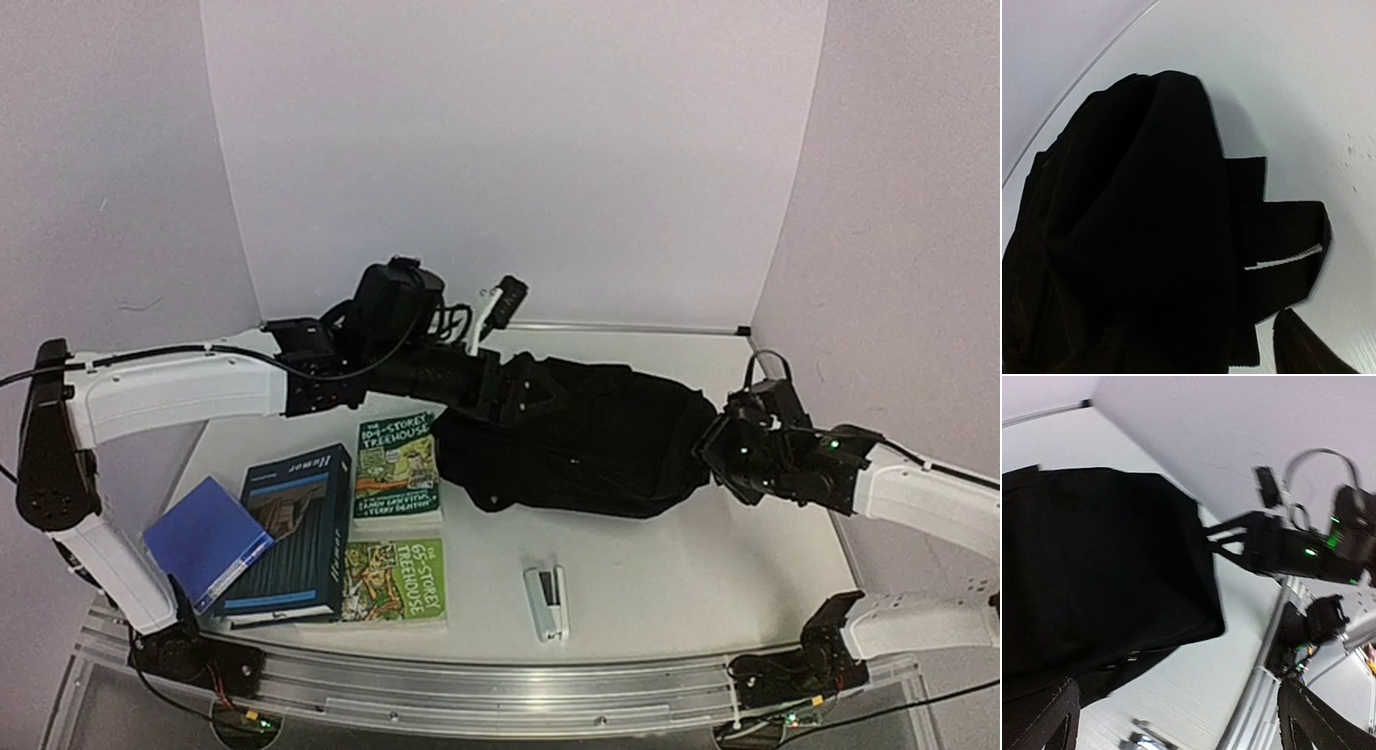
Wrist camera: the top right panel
Q: The folded strap seen at (1289, 242) — depth? Use cm. Tell me briefly.
A: Maybe 20.1 cm.
Q: The spot at pixel (1254, 86) — depth? Use cm. Tell me briefly.
A: Maybe 26.0 cm.
Q: The spot at pixel (1264, 175) — depth? Use cm. Tell me briefly.
A: Maybe 23.6 cm.
Q: The spot at pixel (1037, 72) — depth? Use cm. Tell me briefly.
A: Maybe 45.9 cm.
Q: The spot at pixel (1332, 34) — depth? Use cm. Tell me briefly.
A: Maybe 22.0 cm.
Q: The spot at pixel (1021, 54) — depth? Use cm. Tell me briefly.
A: Maybe 40.9 cm.
Q: How far do you reckon the spot at pixel (1264, 175) is from the spot at pixel (1332, 34)? Use cm. Tell me briefly.
A: 16.9 cm or so.
